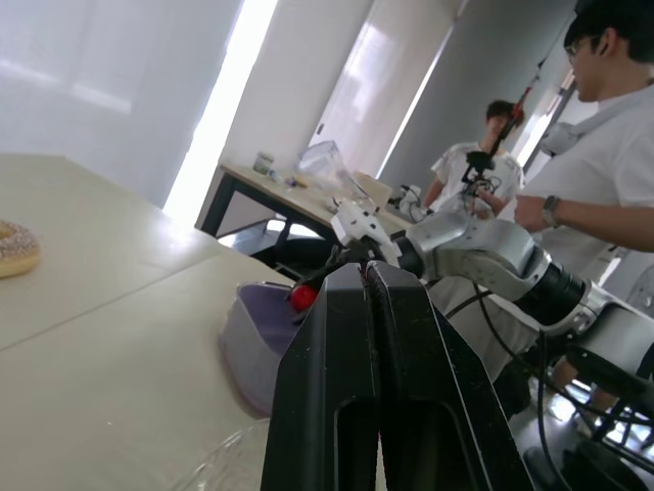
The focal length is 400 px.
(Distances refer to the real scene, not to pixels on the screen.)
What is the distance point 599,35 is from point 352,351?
3.787 ft

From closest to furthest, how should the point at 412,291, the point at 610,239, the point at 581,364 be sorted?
1. the point at 412,291
2. the point at 581,364
3. the point at 610,239

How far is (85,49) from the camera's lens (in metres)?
0.857

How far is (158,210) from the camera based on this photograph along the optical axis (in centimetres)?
73.9

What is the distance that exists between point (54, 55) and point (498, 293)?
0.936 metres

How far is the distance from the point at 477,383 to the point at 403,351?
0.012 metres

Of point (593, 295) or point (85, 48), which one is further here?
point (85, 48)

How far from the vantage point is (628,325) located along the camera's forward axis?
345 millimetres

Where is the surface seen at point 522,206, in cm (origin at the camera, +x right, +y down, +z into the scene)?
(43.8, -9.0, 89.8)

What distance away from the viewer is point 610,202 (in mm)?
894

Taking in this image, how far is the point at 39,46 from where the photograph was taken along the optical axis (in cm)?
77.0

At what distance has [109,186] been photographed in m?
0.731

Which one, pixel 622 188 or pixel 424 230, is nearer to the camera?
pixel 424 230

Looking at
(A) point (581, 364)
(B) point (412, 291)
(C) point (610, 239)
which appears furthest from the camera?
(C) point (610, 239)

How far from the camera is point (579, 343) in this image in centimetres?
36.1

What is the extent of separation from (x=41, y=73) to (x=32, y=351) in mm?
718

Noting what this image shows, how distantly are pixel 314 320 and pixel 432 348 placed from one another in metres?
0.021

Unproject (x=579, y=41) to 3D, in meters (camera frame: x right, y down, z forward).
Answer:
(0.587, -0.476, 0.923)

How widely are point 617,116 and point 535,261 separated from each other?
2.513 ft

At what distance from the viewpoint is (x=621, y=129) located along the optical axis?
876mm

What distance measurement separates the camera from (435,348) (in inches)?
2.47

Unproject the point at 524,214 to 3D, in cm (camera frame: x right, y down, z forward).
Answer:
(44.1, -7.1, 89.4)

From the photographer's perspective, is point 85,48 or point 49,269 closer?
point 49,269
